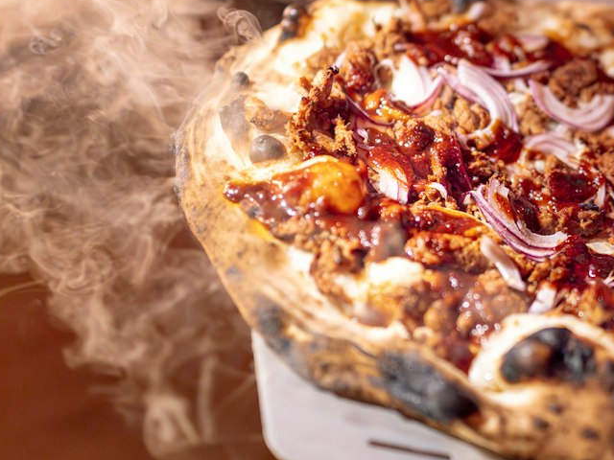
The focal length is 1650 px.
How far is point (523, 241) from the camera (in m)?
0.638
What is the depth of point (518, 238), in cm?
63.8
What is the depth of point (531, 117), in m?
0.685
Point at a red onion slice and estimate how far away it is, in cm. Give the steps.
Location: (510, 225)
Edges: (473, 189), (551, 257)
Apparent span = sqrt((551 - 473)^2 + (257 - 189)^2) = 103 px
Real span: about 4.0 cm
Distance = focal length * real span / apparent span = 1650 * 4.0 / 103 = 64.1 cm
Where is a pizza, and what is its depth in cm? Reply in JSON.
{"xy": [540, 226], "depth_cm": 64.8}
